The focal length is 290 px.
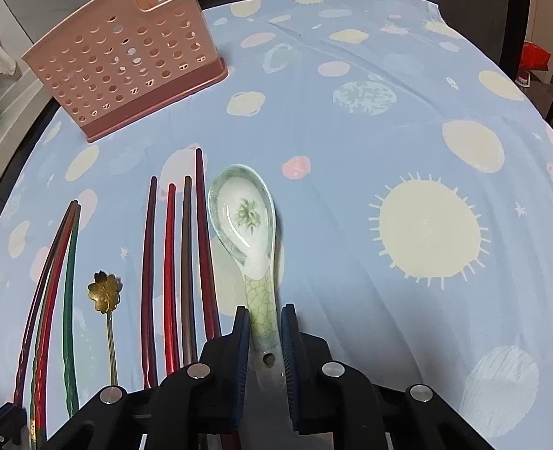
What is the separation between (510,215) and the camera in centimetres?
13.0

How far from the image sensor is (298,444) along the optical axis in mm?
99

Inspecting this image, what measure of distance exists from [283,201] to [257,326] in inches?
2.93

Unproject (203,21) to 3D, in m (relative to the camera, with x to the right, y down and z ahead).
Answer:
(-0.066, -0.195, 0.217)

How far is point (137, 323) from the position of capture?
5.81 inches

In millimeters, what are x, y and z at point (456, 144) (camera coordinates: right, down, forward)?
(124, -57, 165)

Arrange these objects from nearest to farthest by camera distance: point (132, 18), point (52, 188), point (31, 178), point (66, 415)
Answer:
point (66, 415) < point (132, 18) < point (52, 188) < point (31, 178)

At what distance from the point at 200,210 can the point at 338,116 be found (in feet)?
0.391

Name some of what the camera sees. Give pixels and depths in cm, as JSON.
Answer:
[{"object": "blue patterned cloth", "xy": [404, 119], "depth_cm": 18.4}, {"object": "gold flower spoon", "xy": [106, 295], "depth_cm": 15.5}, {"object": "ceramic spoon", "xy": [244, 212], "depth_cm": 15.8}]

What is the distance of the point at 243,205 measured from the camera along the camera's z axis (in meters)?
0.159

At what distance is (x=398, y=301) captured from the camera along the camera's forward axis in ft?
0.408

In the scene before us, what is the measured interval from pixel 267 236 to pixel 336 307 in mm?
51

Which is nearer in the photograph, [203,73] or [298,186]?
[298,186]

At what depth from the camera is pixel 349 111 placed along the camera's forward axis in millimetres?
198

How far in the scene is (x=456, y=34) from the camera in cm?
25.3

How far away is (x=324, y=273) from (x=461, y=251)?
0.076m

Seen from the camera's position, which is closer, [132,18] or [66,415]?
[66,415]

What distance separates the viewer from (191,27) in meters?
0.216
